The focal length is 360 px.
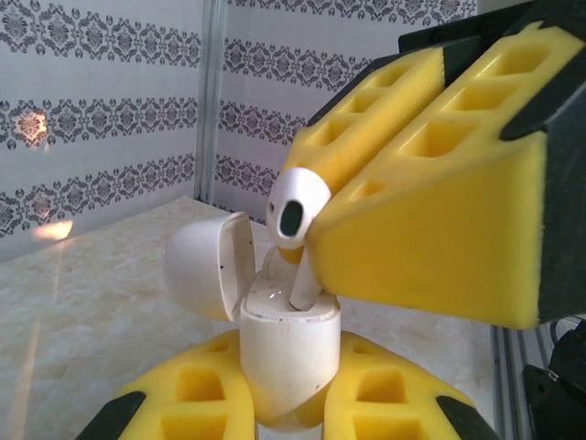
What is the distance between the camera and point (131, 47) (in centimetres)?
65.4

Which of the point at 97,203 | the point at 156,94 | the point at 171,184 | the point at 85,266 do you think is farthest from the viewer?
the point at 171,184

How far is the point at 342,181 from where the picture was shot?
0.079 metres

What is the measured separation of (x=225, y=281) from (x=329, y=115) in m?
0.053

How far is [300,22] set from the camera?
2.358 feet

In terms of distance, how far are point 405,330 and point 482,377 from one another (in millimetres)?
116

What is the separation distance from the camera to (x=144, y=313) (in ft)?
1.634

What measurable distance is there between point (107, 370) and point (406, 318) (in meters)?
0.433

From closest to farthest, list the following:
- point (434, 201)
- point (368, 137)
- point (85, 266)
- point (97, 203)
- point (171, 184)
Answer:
point (434, 201)
point (368, 137)
point (85, 266)
point (97, 203)
point (171, 184)

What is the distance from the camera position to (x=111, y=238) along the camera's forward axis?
66.5 cm

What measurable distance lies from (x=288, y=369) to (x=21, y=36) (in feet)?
2.107

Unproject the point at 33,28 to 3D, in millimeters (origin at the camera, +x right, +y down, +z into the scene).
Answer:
(-363, -278, 510)

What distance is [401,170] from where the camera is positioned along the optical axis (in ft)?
0.206

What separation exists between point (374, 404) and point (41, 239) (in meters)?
0.702

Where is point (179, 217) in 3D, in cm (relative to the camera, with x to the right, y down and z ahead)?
(-23.5, -1.2, 78.6)

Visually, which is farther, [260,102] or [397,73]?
[260,102]

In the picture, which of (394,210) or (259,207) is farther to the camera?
(259,207)

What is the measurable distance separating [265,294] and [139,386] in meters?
0.028

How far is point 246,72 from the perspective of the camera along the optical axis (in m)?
0.807

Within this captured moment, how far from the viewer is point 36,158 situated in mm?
567

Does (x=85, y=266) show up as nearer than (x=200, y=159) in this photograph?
Yes

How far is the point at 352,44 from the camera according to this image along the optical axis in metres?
0.686

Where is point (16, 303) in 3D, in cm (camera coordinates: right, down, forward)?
(-36.3, 10.8, 47.7)
